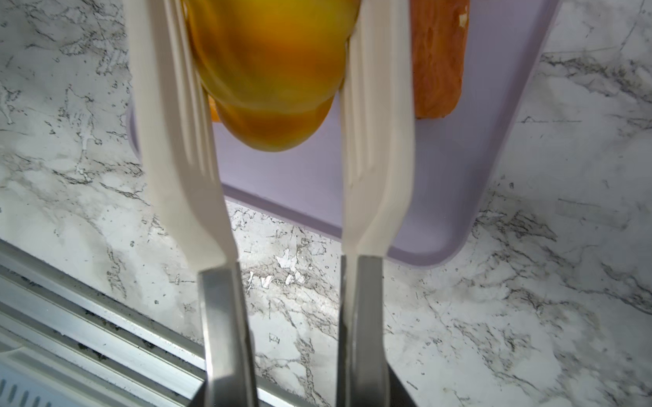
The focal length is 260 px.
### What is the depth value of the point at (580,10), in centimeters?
20.6 cm

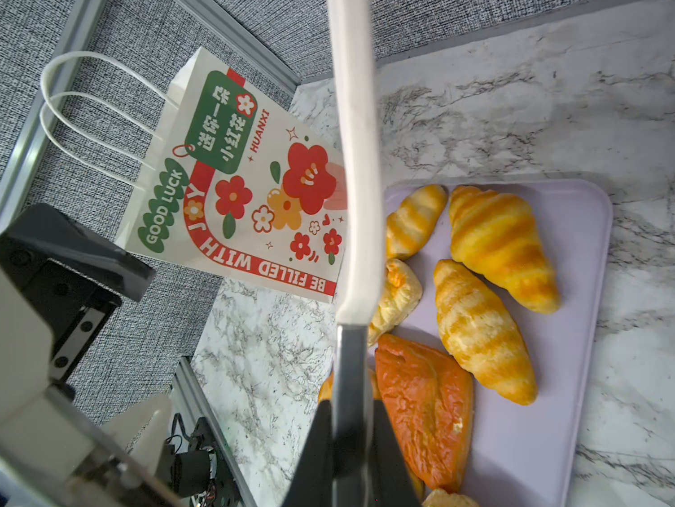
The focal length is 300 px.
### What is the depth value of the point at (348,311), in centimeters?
7.1 cm

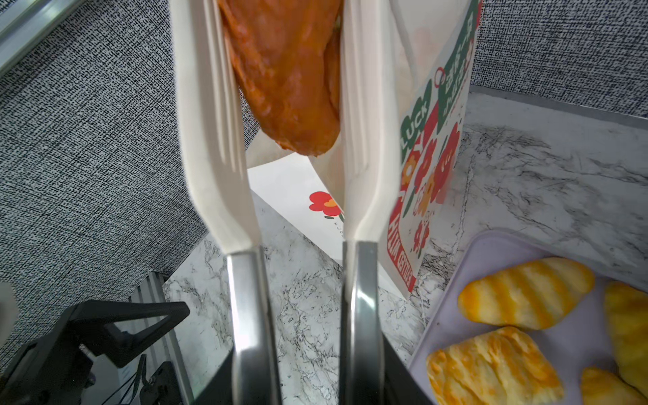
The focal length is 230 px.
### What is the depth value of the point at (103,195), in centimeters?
43.6 cm

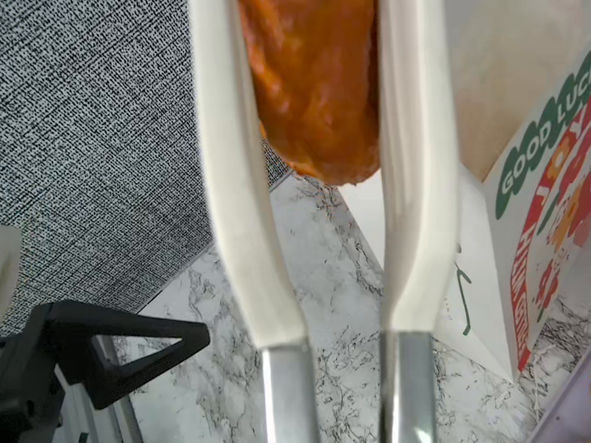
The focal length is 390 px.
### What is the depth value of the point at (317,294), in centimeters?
46.7 cm

